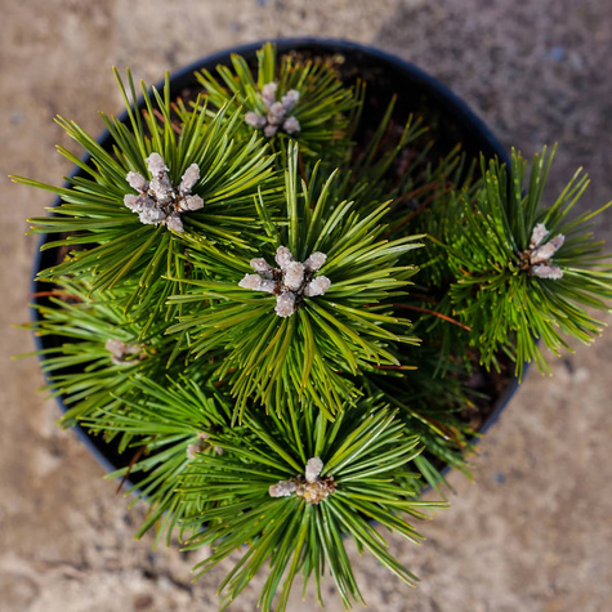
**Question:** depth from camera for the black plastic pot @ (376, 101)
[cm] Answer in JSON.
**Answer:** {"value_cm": 39.8}

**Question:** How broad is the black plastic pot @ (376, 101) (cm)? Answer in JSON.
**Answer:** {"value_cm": 19.8}

